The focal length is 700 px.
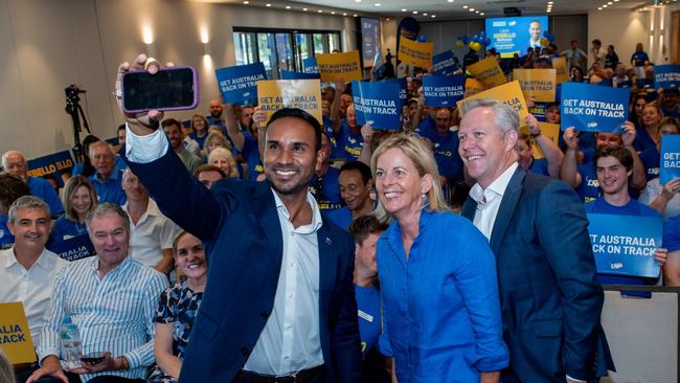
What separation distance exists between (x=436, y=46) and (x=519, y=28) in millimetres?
4200

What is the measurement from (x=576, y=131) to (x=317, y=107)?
2.28 meters

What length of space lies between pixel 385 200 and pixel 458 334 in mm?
482

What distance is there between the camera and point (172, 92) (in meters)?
1.74

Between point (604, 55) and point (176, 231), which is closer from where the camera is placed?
point (176, 231)

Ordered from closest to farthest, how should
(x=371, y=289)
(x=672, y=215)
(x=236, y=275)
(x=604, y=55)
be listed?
(x=236, y=275) → (x=371, y=289) → (x=672, y=215) → (x=604, y=55)

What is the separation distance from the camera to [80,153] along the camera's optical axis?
33.6ft

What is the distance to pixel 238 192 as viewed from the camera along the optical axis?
6.74ft

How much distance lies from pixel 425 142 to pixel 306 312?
0.70 meters

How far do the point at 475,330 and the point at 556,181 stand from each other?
0.58 metres

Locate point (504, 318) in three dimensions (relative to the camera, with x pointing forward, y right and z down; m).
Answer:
(2.30, 0.54, 0.42)

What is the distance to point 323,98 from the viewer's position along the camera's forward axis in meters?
9.39

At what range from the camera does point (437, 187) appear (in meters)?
2.30

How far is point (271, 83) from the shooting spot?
20.9ft

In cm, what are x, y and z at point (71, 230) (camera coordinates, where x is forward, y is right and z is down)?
(531, -204, 30)

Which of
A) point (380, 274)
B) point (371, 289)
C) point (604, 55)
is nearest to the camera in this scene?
point (380, 274)

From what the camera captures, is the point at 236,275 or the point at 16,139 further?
the point at 16,139

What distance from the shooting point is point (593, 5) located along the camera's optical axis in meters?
26.3

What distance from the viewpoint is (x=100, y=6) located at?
11.9m

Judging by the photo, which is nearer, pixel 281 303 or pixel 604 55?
pixel 281 303

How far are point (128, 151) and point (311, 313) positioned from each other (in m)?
0.76

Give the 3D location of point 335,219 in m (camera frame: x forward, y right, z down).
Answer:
(4.78, -0.03, 0.19)

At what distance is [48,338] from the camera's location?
3518 mm
